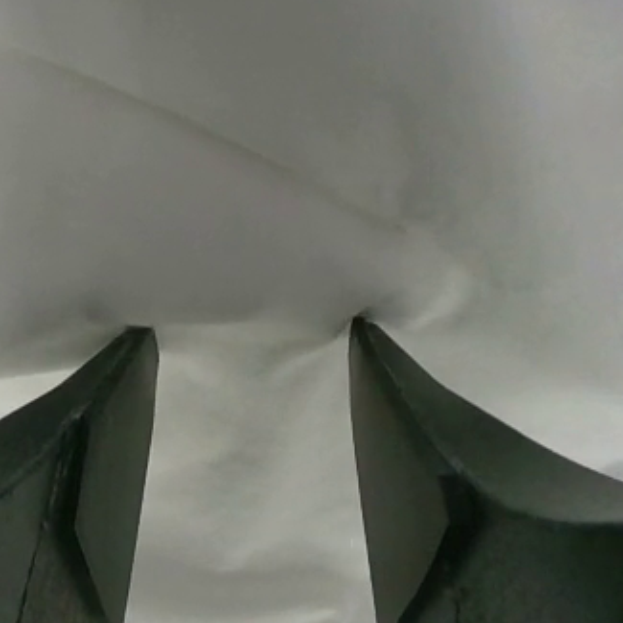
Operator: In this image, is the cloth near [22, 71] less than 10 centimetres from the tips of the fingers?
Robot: Yep
